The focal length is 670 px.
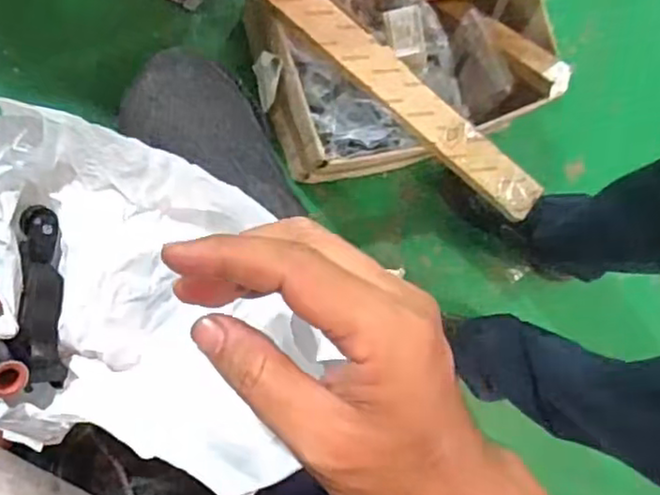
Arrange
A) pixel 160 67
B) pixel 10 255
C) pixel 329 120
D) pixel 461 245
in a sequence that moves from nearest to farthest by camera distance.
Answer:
1. pixel 10 255
2. pixel 160 67
3. pixel 329 120
4. pixel 461 245

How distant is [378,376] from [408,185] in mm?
967

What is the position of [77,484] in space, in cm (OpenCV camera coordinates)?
(-15.2, 14.2, 38.5)

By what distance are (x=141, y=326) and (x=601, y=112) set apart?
1194 mm

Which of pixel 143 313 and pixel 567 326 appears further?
pixel 567 326

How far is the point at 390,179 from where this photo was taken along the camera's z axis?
117.0 cm

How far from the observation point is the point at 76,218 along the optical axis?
0.336 m

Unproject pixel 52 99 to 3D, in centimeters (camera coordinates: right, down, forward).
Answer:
(-47.2, -25.0, 111.0)

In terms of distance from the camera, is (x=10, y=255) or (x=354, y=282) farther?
(x=10, y=255)

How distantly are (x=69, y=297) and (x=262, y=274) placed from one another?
0.146 meters

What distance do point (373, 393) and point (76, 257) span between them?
17.9 centimetres

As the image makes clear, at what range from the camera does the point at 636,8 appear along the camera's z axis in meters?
1.247

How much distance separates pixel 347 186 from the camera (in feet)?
3.797

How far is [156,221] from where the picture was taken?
0.346 meters

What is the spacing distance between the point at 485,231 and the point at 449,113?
30.3 centimetres

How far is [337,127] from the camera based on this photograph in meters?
0.983

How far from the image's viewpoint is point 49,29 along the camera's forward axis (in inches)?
44.37

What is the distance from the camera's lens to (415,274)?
121.4cm

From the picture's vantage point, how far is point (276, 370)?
0.241 m

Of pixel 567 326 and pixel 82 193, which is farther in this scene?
pixel 567 326

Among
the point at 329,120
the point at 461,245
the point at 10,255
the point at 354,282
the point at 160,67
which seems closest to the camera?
the point at 354,282

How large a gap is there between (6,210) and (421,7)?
82.6 cm

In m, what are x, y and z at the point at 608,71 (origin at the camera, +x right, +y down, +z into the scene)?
(0.513, -0.324, 1.307)
